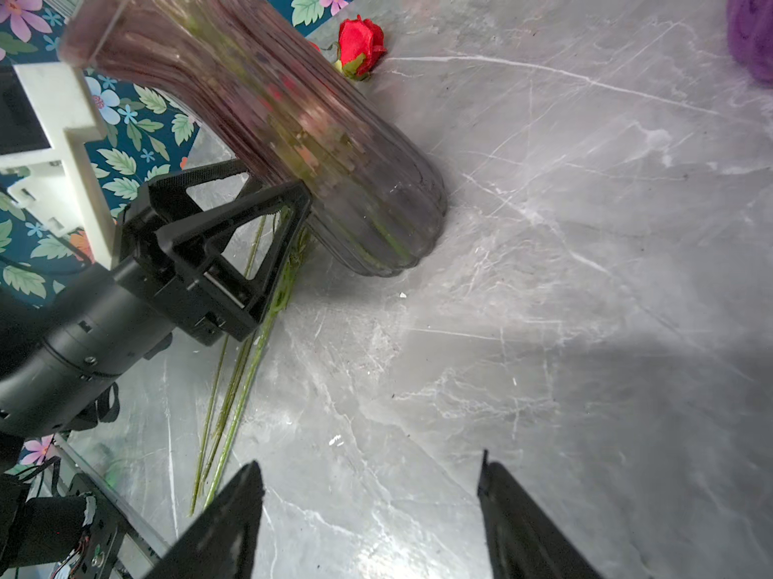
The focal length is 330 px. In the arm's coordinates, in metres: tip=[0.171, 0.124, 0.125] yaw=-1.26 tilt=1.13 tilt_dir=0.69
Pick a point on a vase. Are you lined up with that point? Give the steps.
Vase: at (222, 53)
Spot straight below the gripper: (501, 487)
Error right in the image ~ -0.054 m
Error up in the image ~ 0.191 m
Image right, in the arm's axes = (cos(yaw), sin(yaw)) = (cos(-1.26), sin(-1.26)) = (0.306, -0.952)
Image up, in the arm's axes = (-sin(yaw), cos(yaw)) = (0.952, 0.306)
Move = error right * image right + error up * image up = -0.054 * (0.306, -0.952) + 0.191 * (0.952, 0.306) = (0.165, 0.110) m
Target = tip + move = (0.171, 0.124) + (0.165, 0.110) = (0.336, 0.234) m
Distance to move = sqrt(0.165**2 + 0.110**2) = 0.198 m
Lined up (within 0.02 m)? 0.198 >= 0.02, so no
